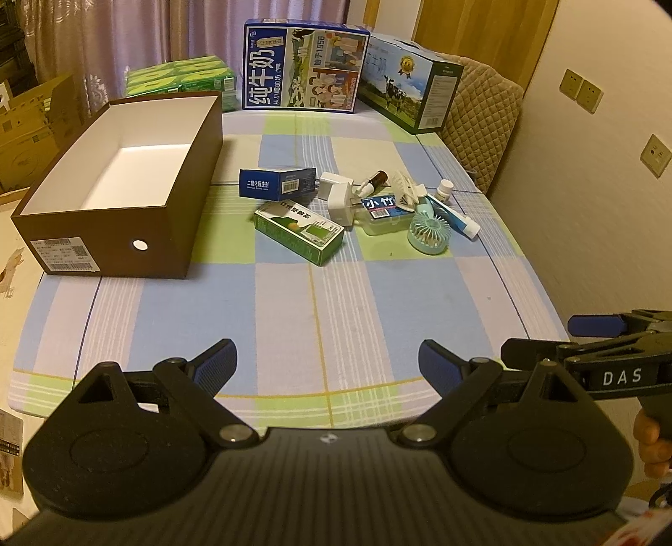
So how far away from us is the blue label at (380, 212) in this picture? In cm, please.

I'd say 45.3 cm.

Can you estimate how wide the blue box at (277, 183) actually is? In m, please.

About 0.041 m.

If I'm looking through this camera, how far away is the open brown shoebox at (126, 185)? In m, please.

Around 0.460 m.

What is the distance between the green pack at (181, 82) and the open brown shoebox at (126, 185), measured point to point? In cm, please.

approx 28.2 cm

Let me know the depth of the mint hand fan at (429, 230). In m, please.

About 0.440 m from the camera.

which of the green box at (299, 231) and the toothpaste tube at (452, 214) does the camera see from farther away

The toothpaste tube.

